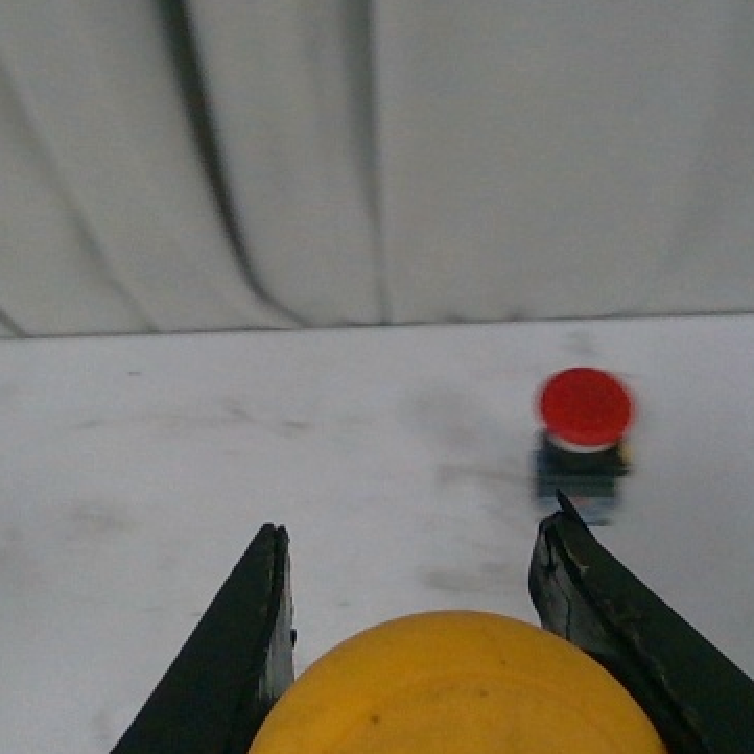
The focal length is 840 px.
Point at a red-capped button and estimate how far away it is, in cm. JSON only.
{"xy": [585, 406], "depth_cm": 33.2}
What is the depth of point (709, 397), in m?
0.41
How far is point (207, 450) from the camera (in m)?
0.45
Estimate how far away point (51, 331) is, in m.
0.48
